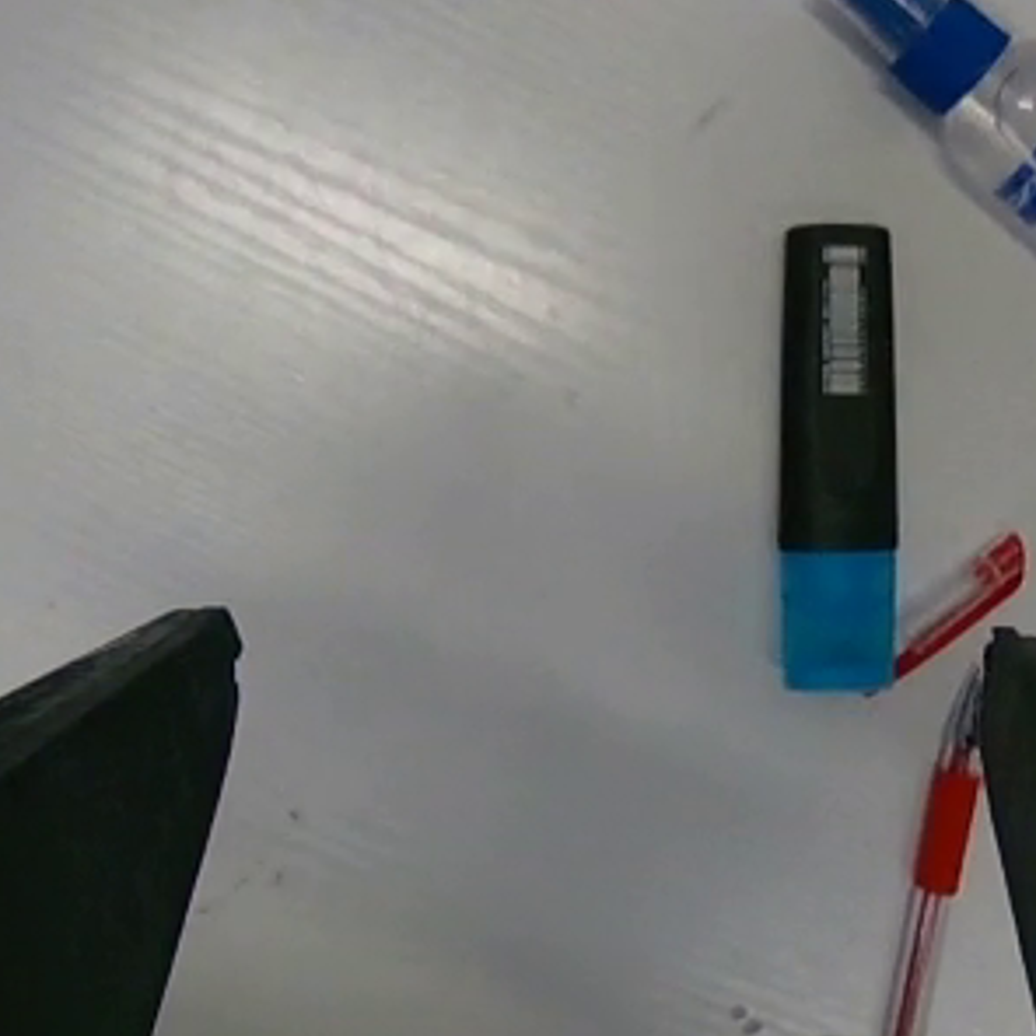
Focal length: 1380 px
**Is the width of the blue-ended highlighter @ (838, 320) above 5 cm?**
no

**How long is the blue-ended highlighter @ (838, 320), measured along its longest visible side? Use a full sentence.**
The longest visible dimension of the blue-ended highlighter @ (838, 320) is 10 cm.

